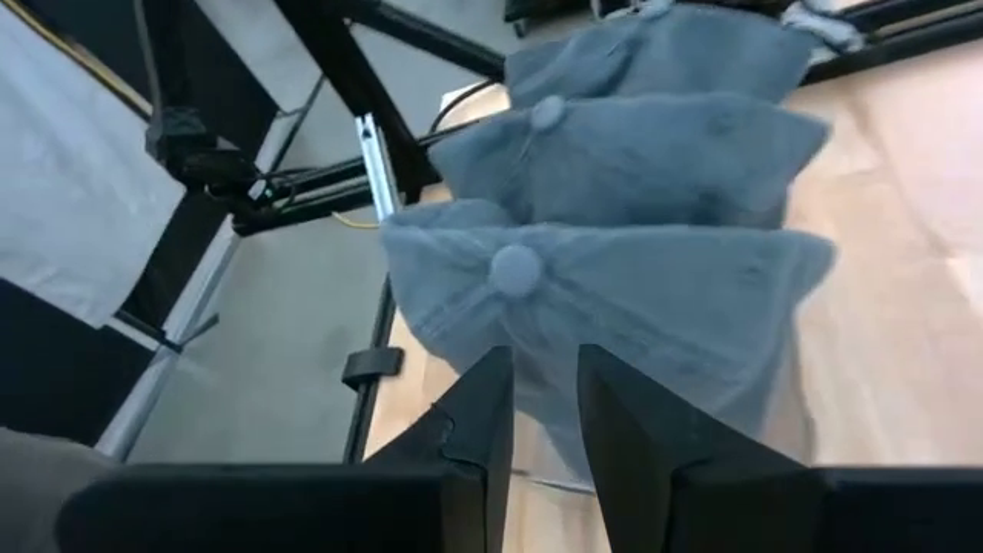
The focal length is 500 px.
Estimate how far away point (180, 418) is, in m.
1.854
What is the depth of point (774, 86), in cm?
24.4
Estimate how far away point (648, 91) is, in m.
0.260
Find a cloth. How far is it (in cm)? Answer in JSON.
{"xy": [656, 158], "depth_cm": 20.3}
